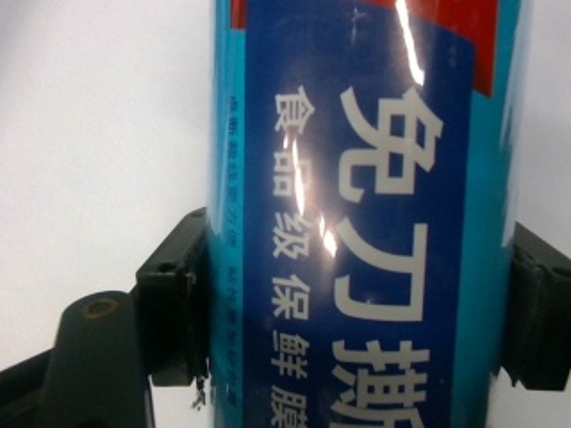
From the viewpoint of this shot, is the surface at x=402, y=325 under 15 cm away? Yes.
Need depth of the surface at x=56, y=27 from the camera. ~24.5 cm.
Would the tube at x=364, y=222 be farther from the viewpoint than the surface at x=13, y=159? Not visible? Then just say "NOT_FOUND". No.
